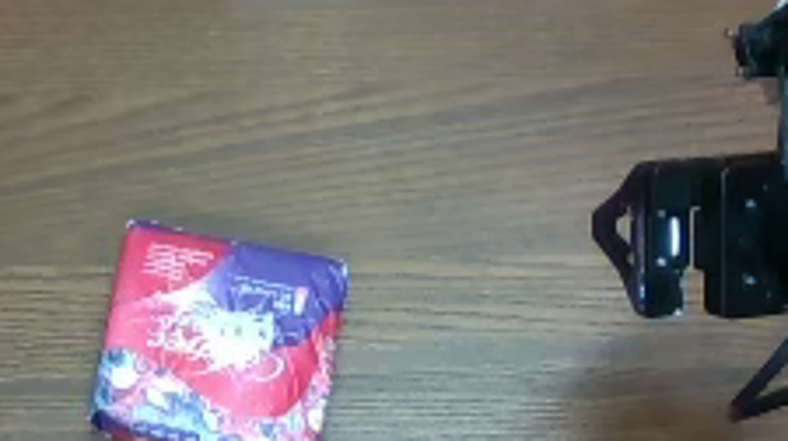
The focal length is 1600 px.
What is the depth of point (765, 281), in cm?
66.7
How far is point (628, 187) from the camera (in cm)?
68.5
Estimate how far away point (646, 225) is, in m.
0.671
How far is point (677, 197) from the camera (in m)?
0.673
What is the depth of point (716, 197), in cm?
65.6
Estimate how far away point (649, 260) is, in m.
0.672
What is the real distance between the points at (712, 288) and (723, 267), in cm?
1.1
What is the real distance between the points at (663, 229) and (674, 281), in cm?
2.6
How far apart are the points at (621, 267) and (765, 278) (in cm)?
6.7
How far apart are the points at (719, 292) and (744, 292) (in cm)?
1.2
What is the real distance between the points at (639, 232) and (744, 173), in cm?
4.9
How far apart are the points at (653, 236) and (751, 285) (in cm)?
4.5
